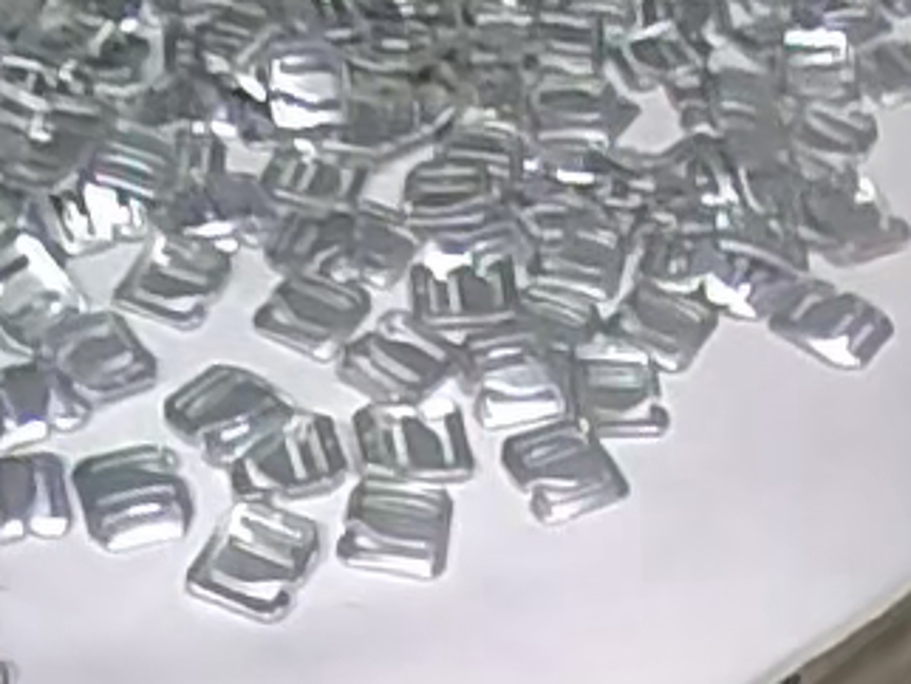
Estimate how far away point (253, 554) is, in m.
0.477
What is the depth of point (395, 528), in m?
0.490
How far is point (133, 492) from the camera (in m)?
0.489
